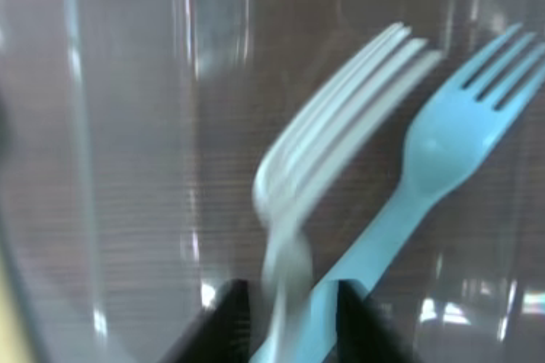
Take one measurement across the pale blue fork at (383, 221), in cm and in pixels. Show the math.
Physical span ≈ 12.6 cm
Edges: (302, 325), (531, 34)
Span in pixels = √((531 - 302)² + (325 - 34)²) = 370 px
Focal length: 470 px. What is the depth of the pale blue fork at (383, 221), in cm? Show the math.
Depth = focal length · physical span / span in pixels = 470 · 12.6 / 370 = 16.0 cm
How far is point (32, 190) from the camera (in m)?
0.169
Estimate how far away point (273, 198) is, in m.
0.165
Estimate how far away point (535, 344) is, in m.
0.178
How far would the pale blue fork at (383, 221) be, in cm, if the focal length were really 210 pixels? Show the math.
Depth = focal length · physical span / span in pixels = 210 · 12.6 / 370 = 7.2 cm
